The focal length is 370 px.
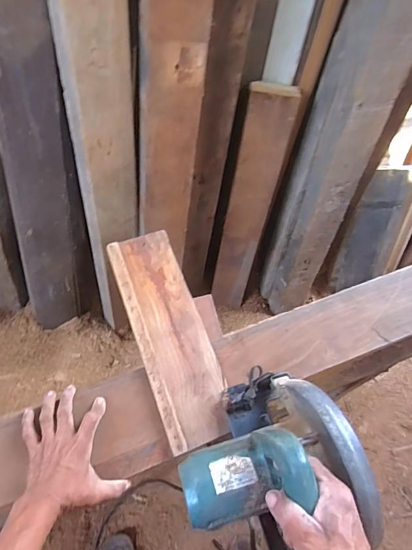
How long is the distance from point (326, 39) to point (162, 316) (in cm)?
67.2

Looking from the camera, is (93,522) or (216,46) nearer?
(216,46)

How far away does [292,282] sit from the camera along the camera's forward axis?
1.171m

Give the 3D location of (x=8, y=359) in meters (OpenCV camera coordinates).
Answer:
(-0.571, 0.242, 1.069)

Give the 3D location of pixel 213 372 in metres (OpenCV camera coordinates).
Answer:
(0.013, 0.162, 0.620)

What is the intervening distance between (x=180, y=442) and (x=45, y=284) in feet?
2.158

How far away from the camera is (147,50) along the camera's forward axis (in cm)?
65.9

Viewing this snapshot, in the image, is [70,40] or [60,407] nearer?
[60,407]

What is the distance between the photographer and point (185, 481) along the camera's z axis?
452mm

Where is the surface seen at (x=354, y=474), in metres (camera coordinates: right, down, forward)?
(0.163, 0.218, 0.406)

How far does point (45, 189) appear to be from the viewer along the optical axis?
856 mm

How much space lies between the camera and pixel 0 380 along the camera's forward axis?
1.043 meters

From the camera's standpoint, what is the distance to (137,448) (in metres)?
0.569

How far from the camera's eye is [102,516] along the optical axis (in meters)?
1.121

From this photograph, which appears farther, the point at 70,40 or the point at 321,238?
the point at 321,238

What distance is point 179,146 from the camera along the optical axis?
0.777 metres

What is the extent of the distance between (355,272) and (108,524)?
111.7 cm

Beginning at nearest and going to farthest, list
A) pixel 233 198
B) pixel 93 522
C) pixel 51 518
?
pixel 51 518 < pixel 233 198 < pixel 93 522

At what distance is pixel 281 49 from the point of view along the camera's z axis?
816 mm

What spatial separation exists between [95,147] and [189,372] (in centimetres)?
50.0

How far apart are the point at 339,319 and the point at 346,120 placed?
1.418 feet

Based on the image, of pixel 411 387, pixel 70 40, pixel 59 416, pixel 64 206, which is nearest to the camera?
pixel 59 416

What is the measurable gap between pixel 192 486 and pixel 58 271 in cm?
74.3
